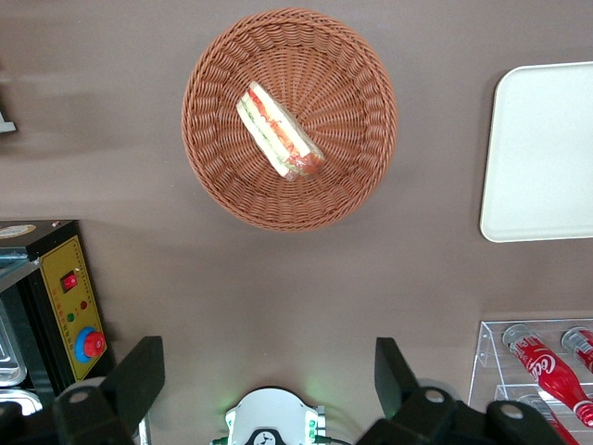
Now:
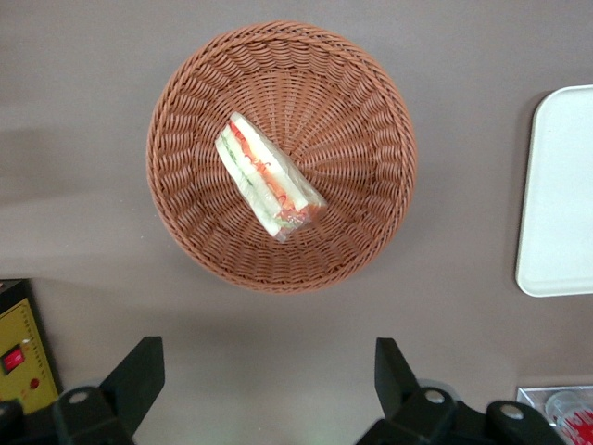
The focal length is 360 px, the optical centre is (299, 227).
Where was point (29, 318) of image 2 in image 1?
[79, 252]
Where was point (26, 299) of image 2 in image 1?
[76, 236]
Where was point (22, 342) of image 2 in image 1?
[75, 270]
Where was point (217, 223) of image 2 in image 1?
[235, 174]
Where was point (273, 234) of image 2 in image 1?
[283, 174]
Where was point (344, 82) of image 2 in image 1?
[341, 58]
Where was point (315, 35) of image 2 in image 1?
[319, 20]
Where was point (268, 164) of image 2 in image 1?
[279, 122]
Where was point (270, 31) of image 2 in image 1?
[283, 15]
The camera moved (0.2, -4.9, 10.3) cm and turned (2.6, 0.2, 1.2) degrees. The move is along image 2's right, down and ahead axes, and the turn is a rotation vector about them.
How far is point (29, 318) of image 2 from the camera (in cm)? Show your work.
Same point in image 1: (79, 252)
Lens distortion: small
Corrected for the turn = (79, 252) rotated by (-2.6, -0.2, -1.2) degrees = (77, 273)
Shift in x = 77 - 29 = 48 px
Pixels from centre = 77 - 299 = -222 px
Depth = (focal length * move right - pixels from centre * move ahead) / shift = (360 * 0.2 - (-222) * 10.3) / 48 = (72 - (-2286.6)) / 48 = 2358.6 / 48 = 49.1 cm
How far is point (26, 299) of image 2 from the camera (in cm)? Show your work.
Same point in image 1: (76, 236)
Lens distortion: small
Corrected for the turn = (76, 236) rotated by (-2.6, -0.2, -1.2) degrees = (74, 257)
Shift in x = 74 - 26 = 48 px
Pixels from centre = 74 - 299 = -225 px
Depth = (focal length * move right - pixels from centre * move ahead) / shift = (360 * 0.2 - (-225) * 10.3) / 48 = (72 - (-2317.5)) / 48 = 2389.5 / 48 = 49.8 cm
